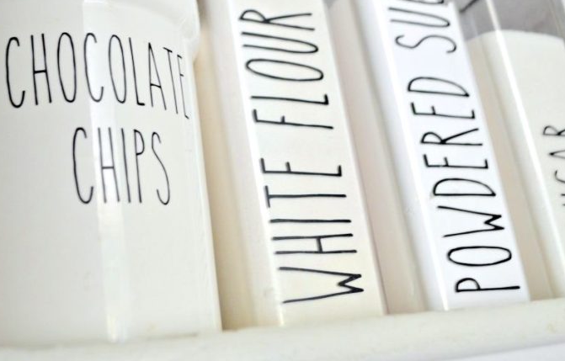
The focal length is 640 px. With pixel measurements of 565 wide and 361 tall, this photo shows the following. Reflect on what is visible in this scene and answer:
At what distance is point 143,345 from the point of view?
0.25 meters

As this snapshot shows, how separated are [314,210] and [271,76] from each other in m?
0.08

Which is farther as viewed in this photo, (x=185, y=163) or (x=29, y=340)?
(x=185, y=163)

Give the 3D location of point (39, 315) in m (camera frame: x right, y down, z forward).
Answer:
(-0.10, 0.06, 0.27)

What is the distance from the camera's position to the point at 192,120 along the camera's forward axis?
0.34m

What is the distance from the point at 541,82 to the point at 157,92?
32 centimetres

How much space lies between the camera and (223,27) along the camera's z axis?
38cm

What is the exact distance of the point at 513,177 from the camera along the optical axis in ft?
1.54

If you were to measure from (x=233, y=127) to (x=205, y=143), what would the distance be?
3 centimetres

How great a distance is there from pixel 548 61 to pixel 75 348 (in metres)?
0.42

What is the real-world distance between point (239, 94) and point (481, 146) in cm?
17

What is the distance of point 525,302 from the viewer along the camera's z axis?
37cm

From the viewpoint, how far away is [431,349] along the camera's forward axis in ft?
1.04

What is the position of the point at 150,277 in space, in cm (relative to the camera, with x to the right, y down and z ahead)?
(-6, 4, 29)

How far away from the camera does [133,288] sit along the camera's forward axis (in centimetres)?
28

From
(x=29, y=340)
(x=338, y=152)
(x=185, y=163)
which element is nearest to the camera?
(x=29, y=340)

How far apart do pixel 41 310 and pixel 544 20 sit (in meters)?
0.46

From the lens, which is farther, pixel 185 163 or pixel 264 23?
pixel 264 23

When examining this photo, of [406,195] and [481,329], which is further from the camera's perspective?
[406,195]

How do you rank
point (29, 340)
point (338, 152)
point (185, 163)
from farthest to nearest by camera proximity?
point (338, 152) → point (185, 163) → point (29, 340)

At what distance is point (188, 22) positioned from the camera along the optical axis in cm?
35

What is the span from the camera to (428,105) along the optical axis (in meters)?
0.41

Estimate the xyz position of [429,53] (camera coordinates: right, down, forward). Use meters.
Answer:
(0.10, -0.09, 0.43)
